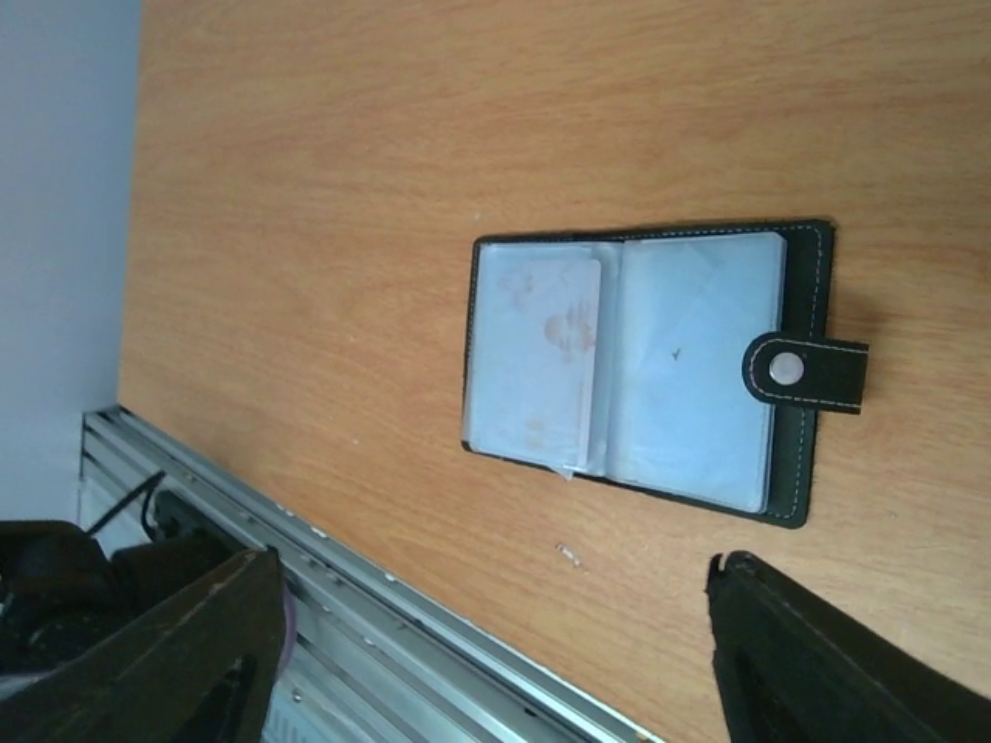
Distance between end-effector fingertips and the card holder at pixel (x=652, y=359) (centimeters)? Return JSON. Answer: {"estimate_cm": 15.4}
